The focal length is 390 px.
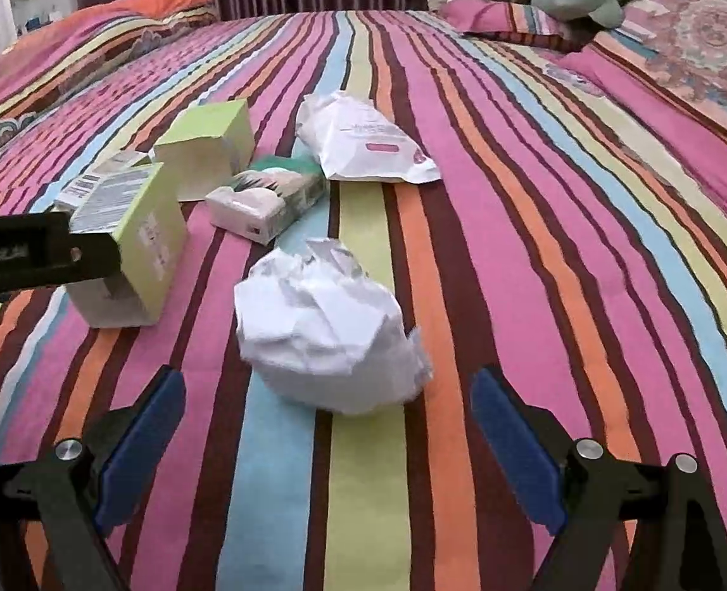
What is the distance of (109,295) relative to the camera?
162 millimetres

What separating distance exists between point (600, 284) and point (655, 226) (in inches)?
4.29

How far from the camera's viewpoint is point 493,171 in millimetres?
286

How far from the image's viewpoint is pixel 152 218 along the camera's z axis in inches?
7.14

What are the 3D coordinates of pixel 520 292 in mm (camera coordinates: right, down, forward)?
(85, 0, 199)

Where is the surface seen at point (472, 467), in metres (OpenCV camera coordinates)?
(0.044, 0.068, 0.139)

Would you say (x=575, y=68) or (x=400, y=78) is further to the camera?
(x=575, y=68)

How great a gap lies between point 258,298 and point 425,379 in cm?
6.9

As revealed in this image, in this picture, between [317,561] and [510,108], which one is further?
[510,108]

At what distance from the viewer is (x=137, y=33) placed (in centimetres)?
71.4

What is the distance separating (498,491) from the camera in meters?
0.131

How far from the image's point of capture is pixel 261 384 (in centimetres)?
16.4

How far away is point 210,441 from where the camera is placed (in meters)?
0.144

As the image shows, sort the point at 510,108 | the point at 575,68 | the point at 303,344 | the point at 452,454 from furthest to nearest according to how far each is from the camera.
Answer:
1. the point at 575,68
2. the point at 510,108
3. the point at 452,454
4. the point at 303,344

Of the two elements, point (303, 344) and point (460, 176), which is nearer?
point (303, 344)

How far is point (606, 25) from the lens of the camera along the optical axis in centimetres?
49.7

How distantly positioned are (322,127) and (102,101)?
0.498 meters

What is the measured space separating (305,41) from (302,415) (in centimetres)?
76.9

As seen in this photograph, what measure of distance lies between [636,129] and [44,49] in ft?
3.570

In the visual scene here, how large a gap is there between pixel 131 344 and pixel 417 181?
205 mm

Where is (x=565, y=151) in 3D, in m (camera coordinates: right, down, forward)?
(0.199, -0.134, 0.322)

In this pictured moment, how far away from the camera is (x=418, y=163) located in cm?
26.5

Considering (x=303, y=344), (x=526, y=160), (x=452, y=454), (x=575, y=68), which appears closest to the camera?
(x=303, y=344)
